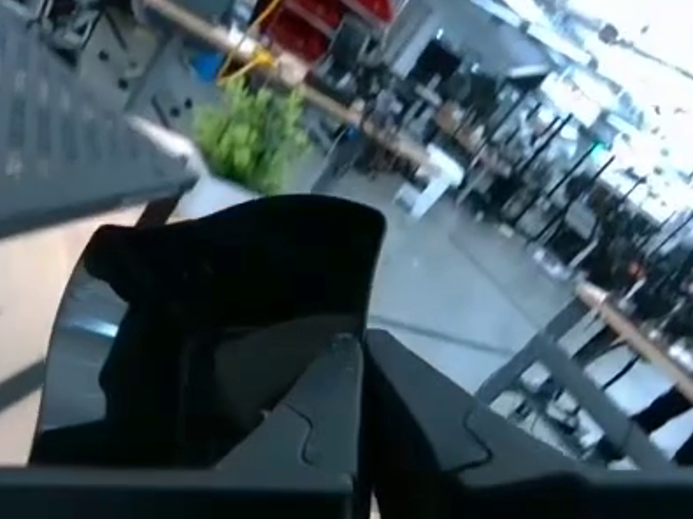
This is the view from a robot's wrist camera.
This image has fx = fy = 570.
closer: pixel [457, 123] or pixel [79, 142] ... Pixel [79, 142]
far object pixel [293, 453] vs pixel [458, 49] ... Pixel [458, 49]
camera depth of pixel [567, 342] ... 9.1 feet
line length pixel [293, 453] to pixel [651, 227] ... 17.5 feet
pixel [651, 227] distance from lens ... 15.7 feet
